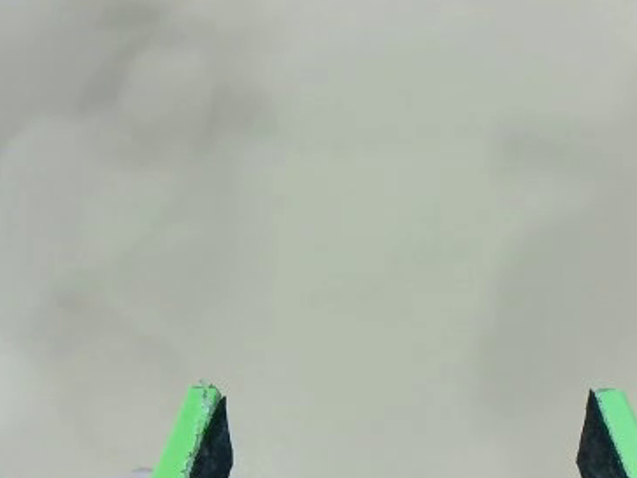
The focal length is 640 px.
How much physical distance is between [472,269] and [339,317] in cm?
9.2

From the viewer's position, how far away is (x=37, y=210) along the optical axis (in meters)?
0.46

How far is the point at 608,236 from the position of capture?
38.6 cm

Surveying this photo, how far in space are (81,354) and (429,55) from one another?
32.7cm

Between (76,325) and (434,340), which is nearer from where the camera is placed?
(434,340)

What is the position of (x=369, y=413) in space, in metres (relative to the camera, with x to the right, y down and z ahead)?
(0.032, 0.116, 0.411)

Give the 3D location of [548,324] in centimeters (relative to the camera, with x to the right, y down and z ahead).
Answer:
(14.8, 5.6, 39.2)

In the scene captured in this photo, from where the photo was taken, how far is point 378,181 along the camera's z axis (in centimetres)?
41.3

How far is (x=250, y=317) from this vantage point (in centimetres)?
42.7

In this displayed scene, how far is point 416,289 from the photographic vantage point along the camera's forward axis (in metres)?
0.41

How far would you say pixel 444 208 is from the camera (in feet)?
1.33

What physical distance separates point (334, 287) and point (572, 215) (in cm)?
16.3

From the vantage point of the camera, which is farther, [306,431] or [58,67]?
[58,67]

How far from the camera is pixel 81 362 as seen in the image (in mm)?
449

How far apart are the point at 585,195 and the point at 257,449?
27.9 cm

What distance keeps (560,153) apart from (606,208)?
4.7 centimetres

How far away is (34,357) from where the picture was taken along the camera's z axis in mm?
457

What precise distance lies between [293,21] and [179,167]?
0.13m

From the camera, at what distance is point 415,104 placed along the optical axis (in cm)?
41.0

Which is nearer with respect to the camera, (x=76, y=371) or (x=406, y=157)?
(x=406, y=157)

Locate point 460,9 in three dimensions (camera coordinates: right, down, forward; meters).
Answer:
(0.094, -0.156, 0.406)
